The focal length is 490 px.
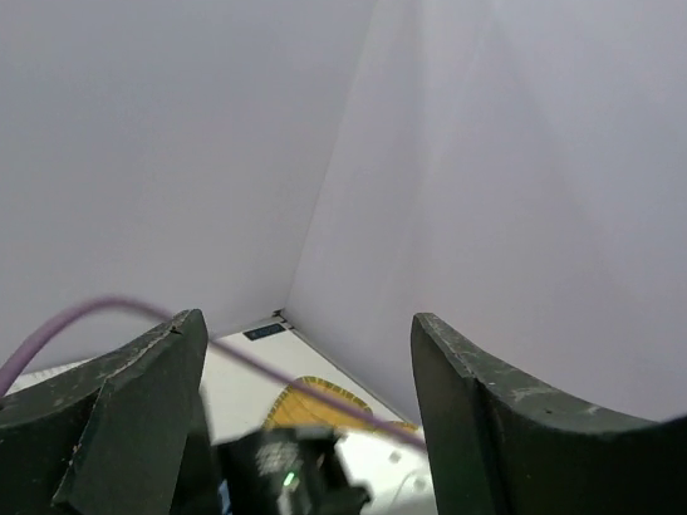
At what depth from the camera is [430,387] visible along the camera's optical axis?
0.122 m

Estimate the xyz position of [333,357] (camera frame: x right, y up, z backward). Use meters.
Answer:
(-0.024, -0.230, -1.133)

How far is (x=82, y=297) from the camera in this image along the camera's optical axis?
79.7 centimetres

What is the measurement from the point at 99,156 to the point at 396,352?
662mm

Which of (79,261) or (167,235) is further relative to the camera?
(167,235)

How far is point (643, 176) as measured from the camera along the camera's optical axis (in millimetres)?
720

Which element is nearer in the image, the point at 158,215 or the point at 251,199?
the point at 158,215

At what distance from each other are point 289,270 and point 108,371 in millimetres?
1084

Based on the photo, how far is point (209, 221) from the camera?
36.26 inches

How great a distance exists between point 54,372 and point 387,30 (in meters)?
0.867

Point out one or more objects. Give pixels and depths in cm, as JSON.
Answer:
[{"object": "wall", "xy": [308, 325], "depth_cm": 118.3}]

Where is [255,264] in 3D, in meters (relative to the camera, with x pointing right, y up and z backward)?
(-0.193, -0.015, -1.074)

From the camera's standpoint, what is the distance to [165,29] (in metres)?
0.689

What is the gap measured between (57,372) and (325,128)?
2.239 feet

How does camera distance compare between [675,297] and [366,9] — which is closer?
[675,297]

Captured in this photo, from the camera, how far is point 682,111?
68.4 cm

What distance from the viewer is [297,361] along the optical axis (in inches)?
40.85

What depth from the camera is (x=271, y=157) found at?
959 millimetres
